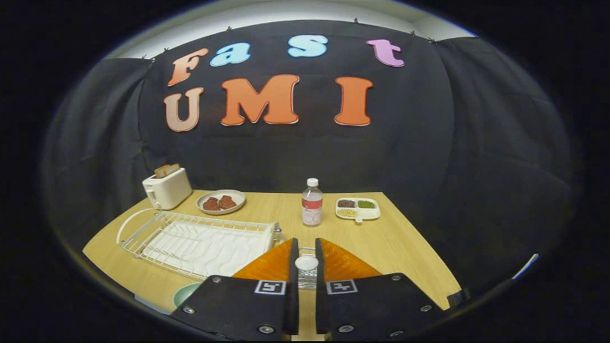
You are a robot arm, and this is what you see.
Q1. Tell me if the counter near (397, 243) is nearer to the camera than 30 cm. Yes or no?
A1. No

Q2. Distance of point (176, 100) from the lens in centimetres?
A2. The camera sees point (176, 100) at a depth of 65.4 cm.

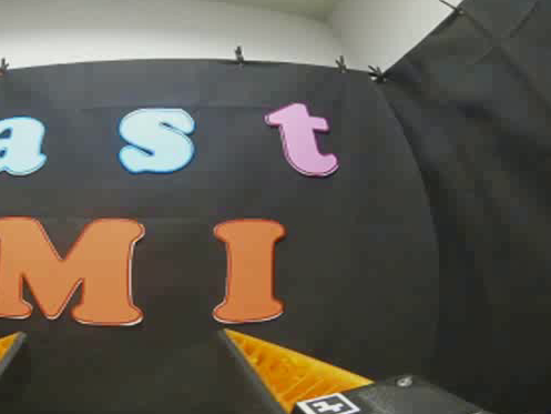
Q3. Tell me if point (105, 123) is nearer to the camera than 30 cm. Yes or no?
A3. No

Q4. Distance of point (200, 274) from the lens in centimetres?
A4. The camera sees point (200, 274) at a depth of 72.0 cm.

